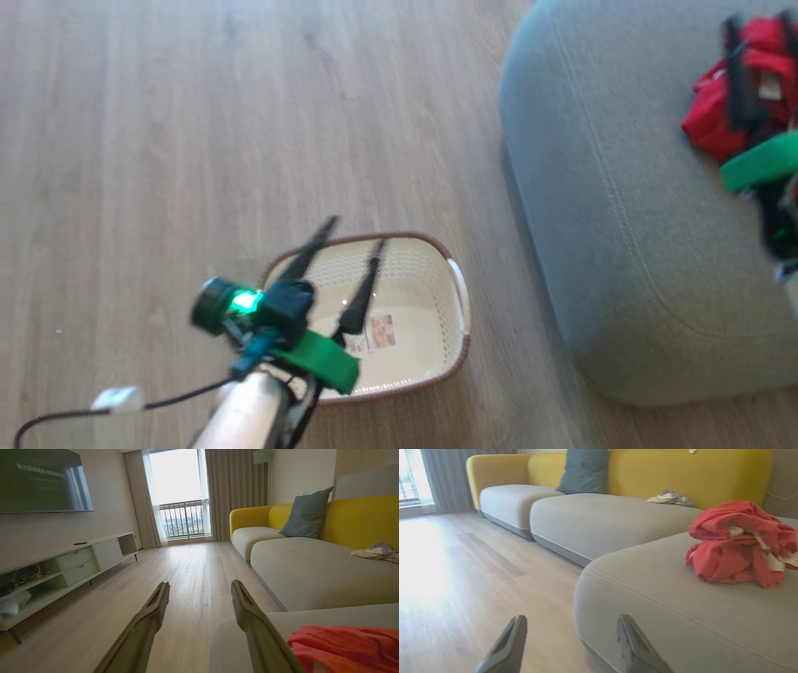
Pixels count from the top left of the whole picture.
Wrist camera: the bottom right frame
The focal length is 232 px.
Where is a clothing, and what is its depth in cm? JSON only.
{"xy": [742, 542], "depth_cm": 41.8}
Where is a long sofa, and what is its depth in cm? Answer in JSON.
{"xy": [607, 517], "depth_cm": 108.8}
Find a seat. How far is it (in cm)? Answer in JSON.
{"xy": [702, 620], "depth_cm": 39.3}
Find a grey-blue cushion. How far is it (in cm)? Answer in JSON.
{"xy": [586, 463], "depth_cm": 165.8}
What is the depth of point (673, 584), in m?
0.470
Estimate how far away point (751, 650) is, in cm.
33.9
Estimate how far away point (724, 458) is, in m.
1.078
